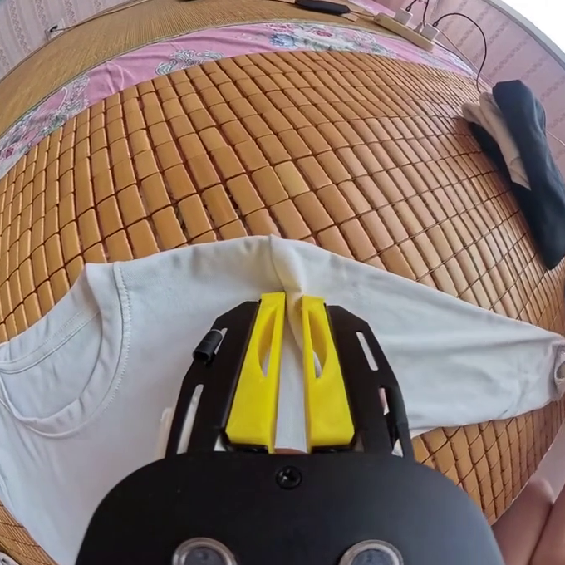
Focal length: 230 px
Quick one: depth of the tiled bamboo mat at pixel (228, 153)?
Approx. 213 mm
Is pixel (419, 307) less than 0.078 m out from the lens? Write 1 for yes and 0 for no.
0
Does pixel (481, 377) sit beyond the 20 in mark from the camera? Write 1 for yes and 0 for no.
0
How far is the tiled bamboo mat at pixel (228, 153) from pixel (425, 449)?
Approx. 356 mm
